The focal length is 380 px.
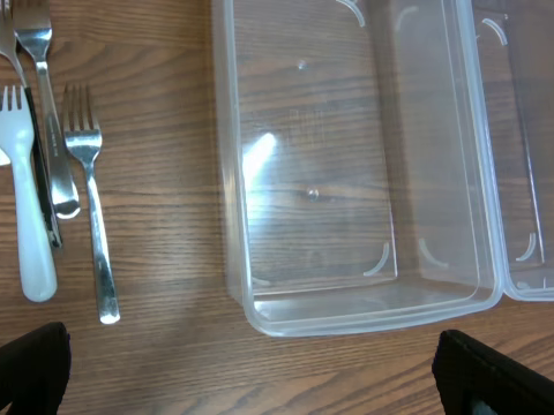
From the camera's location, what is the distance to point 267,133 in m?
0.329

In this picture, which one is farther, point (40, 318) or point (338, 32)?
point (338, 32)

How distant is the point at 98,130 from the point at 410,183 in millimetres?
283

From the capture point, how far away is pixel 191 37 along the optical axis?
1.041ft

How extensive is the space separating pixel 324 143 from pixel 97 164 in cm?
19.5

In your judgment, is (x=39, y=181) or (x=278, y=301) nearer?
(x=39, y=181)

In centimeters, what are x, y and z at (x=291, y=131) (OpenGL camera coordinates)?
(1.2, 6.7, -33.7)

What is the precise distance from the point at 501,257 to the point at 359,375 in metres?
0.151

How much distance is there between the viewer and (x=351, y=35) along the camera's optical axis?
1.226 feet

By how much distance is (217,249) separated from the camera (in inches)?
11.85

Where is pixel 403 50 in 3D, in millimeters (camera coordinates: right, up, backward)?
(129, 162, -393)

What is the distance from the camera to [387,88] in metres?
0.380

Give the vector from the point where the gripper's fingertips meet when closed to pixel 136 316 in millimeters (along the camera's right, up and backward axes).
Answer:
(-98, -47, -178)

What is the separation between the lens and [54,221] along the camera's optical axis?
0.259 meters

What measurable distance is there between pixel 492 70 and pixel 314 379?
15.04 inches

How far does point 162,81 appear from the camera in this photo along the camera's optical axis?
0.997ft

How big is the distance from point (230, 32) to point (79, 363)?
246 mm

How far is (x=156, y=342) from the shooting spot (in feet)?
0.903

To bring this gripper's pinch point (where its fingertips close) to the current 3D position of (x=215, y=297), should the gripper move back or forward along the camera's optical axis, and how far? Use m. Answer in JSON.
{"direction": "forward", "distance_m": 0.200}

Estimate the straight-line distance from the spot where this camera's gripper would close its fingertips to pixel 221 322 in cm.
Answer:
21.0

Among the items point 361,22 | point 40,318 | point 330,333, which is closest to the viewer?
point 330,333

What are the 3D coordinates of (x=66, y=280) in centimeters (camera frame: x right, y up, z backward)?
(-15.2, -5.3, -26.0)

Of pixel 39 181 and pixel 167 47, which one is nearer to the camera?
pixel 39 181

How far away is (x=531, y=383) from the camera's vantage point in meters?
0.069

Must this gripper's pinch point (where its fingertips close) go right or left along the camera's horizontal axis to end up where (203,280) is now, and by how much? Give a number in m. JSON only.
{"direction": "left", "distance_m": 0.051}

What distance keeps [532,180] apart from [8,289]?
0.510 m

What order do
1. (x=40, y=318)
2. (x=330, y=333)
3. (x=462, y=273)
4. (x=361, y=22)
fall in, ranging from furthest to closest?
(x=361, y=22) > (x=462, y=273) > (x=40, y=318) > (x=330, y=333)
